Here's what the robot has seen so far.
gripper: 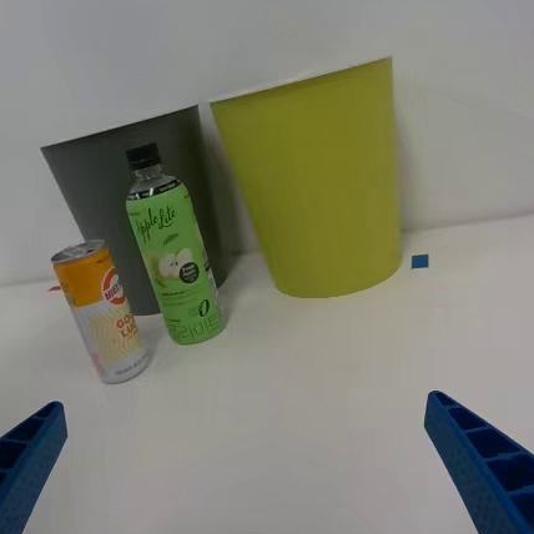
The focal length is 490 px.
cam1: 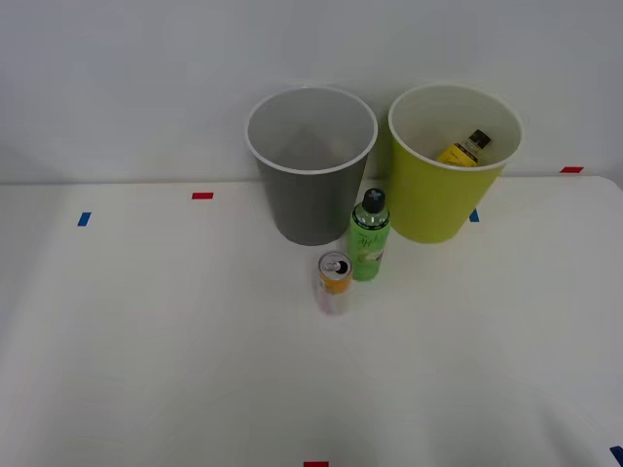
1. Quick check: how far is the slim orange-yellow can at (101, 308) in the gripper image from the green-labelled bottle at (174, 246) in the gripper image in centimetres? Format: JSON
{"value_cm": 8.9}
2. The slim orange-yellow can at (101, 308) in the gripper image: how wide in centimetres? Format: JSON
{"value_cm": 5.0}
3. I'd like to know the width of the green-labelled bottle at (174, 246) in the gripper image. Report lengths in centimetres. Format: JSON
{"value_cm": 6.1}
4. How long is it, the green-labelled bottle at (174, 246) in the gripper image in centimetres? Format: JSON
{"value_cm": 18.6}
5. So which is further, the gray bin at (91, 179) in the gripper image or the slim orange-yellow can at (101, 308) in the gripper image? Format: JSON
{"value": "gray bin"}
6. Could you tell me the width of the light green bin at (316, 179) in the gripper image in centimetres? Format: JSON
{"value_cm": 17.2}
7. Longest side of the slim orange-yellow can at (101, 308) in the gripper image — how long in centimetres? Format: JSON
{"value_cm": 13.8}
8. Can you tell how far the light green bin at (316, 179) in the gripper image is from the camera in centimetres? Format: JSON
{"value_cm": 47.9}
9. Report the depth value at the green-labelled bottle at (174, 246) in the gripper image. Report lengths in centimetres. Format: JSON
{"value_cm": 47.4}
